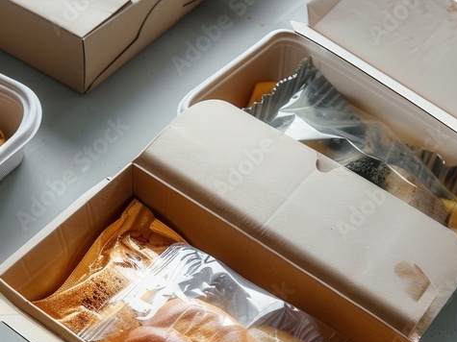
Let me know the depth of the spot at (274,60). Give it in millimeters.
791 mm

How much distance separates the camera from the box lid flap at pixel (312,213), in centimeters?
67.9 cm

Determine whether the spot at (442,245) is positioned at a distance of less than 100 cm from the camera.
yes

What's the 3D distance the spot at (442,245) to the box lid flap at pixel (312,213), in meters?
0.071 m

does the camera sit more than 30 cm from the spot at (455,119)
yes

